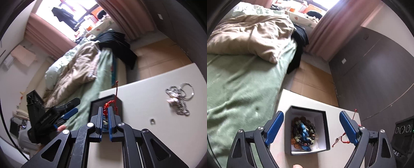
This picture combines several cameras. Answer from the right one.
Distance (the surface at (270, 43), the dark wardrobe at (375, 72)): 38.4 inches.
distance camera to the black box at (327, 130): 7.5 inches.
nearer of the surface at (270, 43) and the dark wardrobe at (375, 72): The surface at (270, 43).
deeper object, the surface at (379, 88) vs the white table at (300, 100): The surface at (379, 88).
